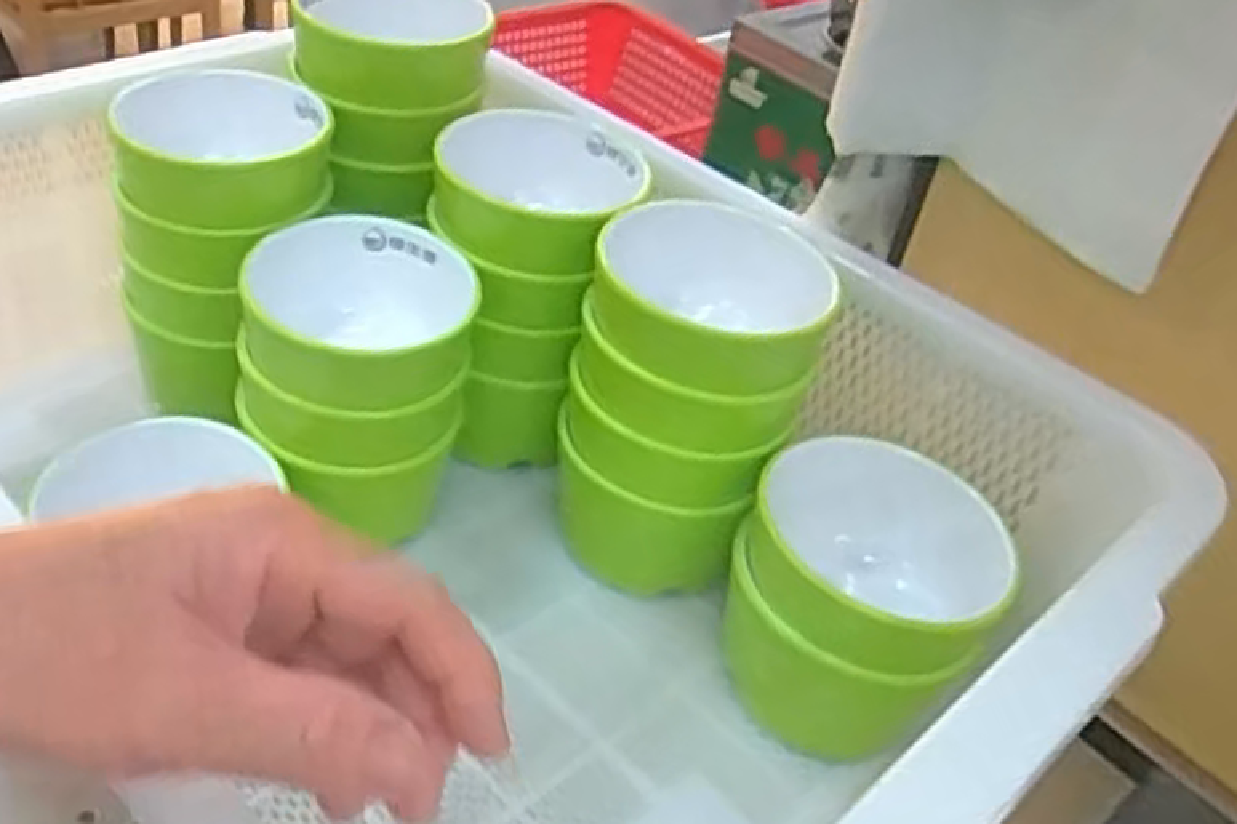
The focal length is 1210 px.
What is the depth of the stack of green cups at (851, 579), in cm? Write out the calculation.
Edges: (857, 436), (857, 761)
Real size ≈ 14.4 cm
Size in pixels = 761 − 436 = 325 px
Distance from the camera = focal length × real size / size in pixels = 1210 × 14.4 / 325 = 53.6 cm
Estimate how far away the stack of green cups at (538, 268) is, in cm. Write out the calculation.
Edges: (584, 117), (459, 455)
Real size ≈ 19.1 cm
Size in pixels = √((584 − 459)² + (455 − 117)²) = 360 px
Distance from the camera = focal length × real size / size in pixels = 1210 × 19.1 / 360 = 64.2 cm
